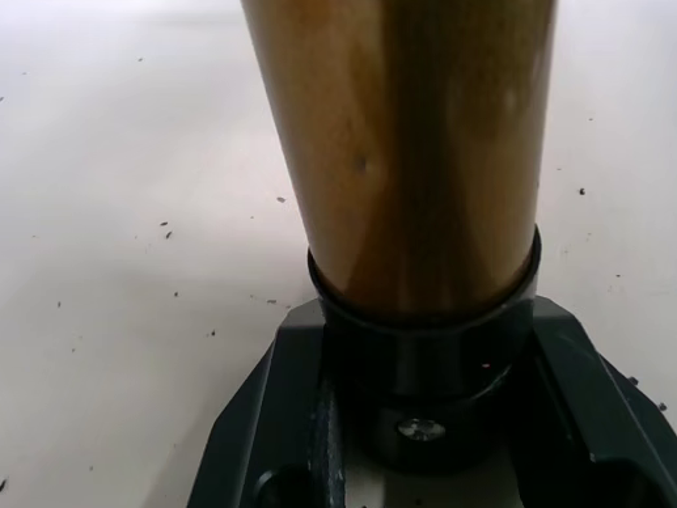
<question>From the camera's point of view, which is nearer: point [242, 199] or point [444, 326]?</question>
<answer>Point [444, 326]</answer>
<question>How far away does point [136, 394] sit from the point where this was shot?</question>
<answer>10.2 centimeters</answer>
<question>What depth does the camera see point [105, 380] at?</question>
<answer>10.5 centimeters</answer>
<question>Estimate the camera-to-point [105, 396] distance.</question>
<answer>10.3 centimeters</answer>
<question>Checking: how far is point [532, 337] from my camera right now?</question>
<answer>7.1 centimeters</answer>
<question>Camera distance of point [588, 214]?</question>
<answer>11.9 centimeters</answer>
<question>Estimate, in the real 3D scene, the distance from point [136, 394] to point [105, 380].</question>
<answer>0.8 centimeters</answer>
